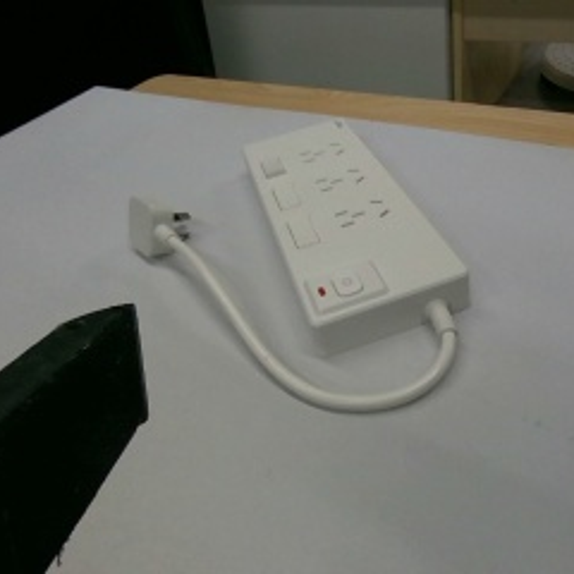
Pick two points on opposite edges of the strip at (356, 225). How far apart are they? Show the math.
Physical span ≈ 8.5 cm
Opposite edges: (283, 255), (414, 203)
Span in the image = √((414 − 283)² + (255 − 203)²) = 141 px
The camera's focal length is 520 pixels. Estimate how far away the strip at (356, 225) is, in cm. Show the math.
Depth = focal length × physical span / span in the image = 520 × 8.5 / 141 = 31.3 cm
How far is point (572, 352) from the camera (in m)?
0.247
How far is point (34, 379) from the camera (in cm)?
6.8
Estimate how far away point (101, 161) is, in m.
0.490
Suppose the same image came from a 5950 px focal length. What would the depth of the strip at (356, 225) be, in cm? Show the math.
Depth = focal length × physical span / span in the image = 5950 × 8.5 / 141 = 358.7 cm
